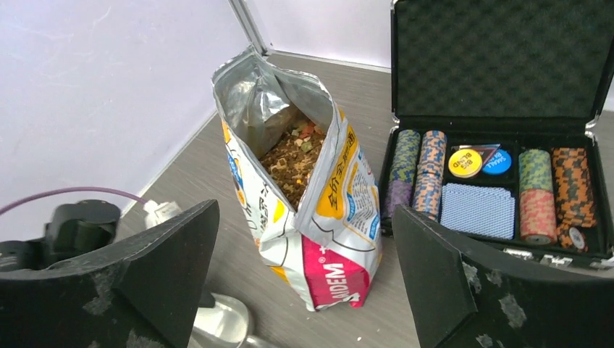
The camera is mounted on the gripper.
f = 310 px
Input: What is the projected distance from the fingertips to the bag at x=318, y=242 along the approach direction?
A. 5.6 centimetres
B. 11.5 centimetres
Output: A.
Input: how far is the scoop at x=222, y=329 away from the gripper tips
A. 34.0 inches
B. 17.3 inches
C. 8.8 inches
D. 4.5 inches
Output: B.
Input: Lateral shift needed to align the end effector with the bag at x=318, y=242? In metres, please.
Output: 0.012 metres right
